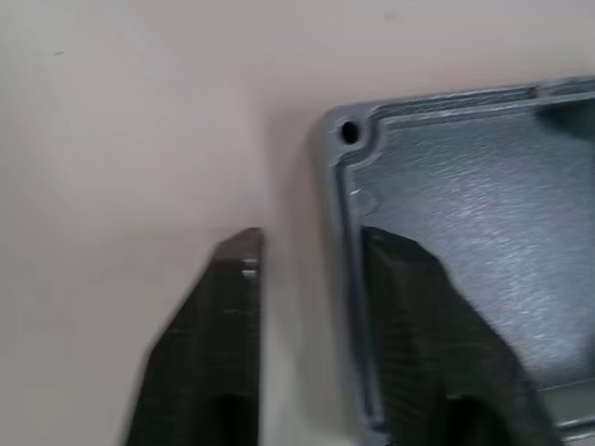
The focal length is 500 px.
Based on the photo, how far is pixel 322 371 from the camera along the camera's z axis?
3.91 inches

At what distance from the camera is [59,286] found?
9.2 centimetres

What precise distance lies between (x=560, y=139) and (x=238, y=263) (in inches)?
2.86

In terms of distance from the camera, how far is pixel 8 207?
0.090 m

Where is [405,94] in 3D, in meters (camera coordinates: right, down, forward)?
(0.021, -0.025, 0.097)

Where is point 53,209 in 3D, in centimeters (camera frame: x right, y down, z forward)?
(-4.6, -0.2, 9.1)

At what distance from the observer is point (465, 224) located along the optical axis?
0.336ft

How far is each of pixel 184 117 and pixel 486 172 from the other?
0.199 feet

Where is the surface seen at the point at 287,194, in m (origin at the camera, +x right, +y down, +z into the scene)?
(-0.002, -0.006, 0.096)

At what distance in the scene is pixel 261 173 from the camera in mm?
95

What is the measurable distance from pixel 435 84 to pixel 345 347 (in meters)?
0.054

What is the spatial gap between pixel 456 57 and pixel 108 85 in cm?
6.8

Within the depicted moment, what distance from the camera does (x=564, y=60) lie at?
0.101 m

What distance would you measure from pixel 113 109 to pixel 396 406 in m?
0.071

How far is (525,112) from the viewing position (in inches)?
3.92

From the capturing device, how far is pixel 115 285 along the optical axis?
0.093 meters

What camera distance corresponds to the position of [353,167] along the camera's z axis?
0.310ft

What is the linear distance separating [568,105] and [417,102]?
3.3 cm
